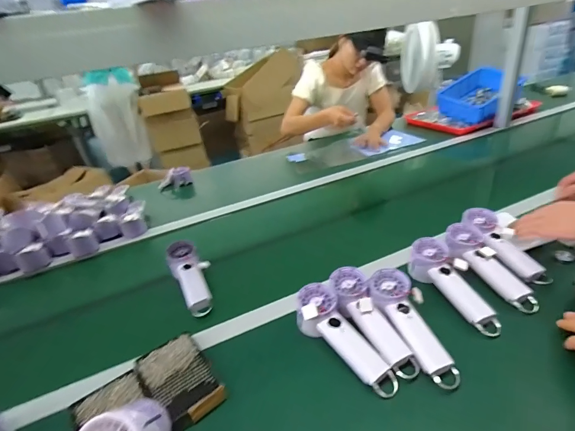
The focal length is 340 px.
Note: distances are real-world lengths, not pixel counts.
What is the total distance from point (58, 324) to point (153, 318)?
11.62 inches

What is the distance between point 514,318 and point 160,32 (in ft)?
2.14

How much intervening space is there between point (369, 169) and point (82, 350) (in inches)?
43.33

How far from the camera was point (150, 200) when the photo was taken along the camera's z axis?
1116 mm

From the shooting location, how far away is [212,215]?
3.296ft

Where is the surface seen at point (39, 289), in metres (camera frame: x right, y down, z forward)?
(-0.660, 0.197, 0.927)

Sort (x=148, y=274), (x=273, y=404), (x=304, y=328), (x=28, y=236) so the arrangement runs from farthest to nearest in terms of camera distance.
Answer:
(x=148, y=274)
(x=28, y=236)
(x=304, y=328)
(x=273, y=404)

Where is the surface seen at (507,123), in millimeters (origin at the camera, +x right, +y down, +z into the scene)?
(887, -371, 1328)

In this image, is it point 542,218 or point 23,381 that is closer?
point 542,218

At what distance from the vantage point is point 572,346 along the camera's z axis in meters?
0.45

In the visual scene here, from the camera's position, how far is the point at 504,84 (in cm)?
126.4

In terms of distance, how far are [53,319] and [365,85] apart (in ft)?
4.73

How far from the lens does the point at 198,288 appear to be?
664 millimetres

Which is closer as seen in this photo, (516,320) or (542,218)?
(516,320)

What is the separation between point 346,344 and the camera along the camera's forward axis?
504 mm

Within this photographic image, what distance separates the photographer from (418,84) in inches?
67.81

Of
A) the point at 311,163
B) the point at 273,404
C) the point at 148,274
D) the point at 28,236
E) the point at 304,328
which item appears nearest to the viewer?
the point at 273,404

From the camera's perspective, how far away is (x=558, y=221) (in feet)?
1.85

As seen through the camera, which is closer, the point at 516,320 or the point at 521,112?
the point at 516,320

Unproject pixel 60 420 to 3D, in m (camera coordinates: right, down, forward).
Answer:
(-0.317, 0.288, 0.486)

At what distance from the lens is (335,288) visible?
1.868ft

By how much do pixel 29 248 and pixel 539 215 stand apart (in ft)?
3.69

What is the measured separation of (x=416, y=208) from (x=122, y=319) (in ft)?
3.62
